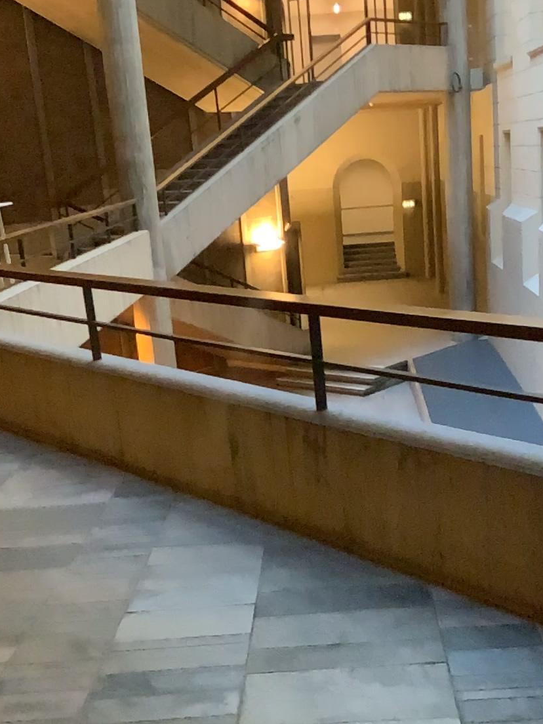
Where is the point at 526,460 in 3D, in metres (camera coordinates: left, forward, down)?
(-0.80, 3.24, 0.31)

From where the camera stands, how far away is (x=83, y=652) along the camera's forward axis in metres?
3.27

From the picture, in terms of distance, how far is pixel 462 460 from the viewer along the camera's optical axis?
343 cm

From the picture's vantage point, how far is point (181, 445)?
15.7 ft

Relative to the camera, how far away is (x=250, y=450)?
441 cm

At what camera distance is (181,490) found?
4.81 meters

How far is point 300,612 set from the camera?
3.43m

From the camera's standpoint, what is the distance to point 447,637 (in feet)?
10.4

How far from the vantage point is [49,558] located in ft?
13.3

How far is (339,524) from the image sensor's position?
3986 mm

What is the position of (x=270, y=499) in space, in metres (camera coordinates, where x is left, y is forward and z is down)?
(0.00, 4.31, 0.57)
